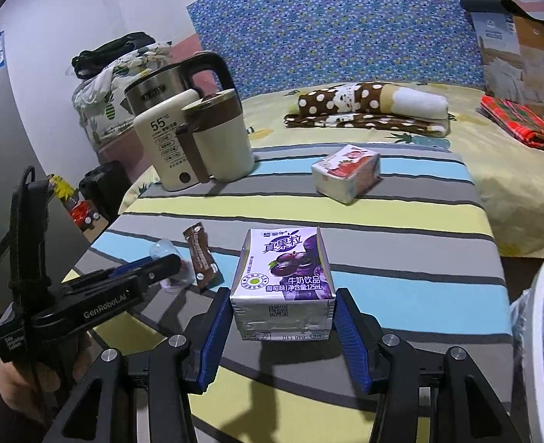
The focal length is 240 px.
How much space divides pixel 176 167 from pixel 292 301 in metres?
0.364

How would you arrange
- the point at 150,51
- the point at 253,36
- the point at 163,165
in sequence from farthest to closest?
the point at 253,36 → the point at 150,51 → the point at 163,165

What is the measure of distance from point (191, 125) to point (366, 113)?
0.524 metres

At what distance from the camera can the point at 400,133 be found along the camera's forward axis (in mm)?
538

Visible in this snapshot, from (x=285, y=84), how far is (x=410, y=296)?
54.68 inches

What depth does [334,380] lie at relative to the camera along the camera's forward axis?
12.2 cm

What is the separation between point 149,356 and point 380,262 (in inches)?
7.00

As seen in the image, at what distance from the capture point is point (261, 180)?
1.143 feet

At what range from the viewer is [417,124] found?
1.694 feet

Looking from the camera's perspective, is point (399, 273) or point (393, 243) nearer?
point (399, 273)

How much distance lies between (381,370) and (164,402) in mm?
66

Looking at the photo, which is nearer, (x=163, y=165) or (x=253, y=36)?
(x=163, y=165)

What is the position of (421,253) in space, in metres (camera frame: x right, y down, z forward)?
(0.129, 0.026, 0.175)

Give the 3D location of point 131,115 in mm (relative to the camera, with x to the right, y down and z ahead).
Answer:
(-644, -489, 880)

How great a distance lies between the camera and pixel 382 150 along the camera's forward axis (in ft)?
1.089

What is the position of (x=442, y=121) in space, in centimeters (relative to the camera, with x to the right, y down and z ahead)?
(45.0, -27.6, 47.9)

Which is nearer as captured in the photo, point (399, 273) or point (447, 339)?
point (447, 339)

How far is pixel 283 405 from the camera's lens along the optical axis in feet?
0.383

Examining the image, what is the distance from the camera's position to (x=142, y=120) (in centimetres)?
33.6

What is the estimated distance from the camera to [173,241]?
0.952ft

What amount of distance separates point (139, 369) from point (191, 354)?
0.021m

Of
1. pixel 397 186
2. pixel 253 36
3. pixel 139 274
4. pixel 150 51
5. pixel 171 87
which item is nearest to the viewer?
pixel 139 274

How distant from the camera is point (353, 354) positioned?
0.247 feet
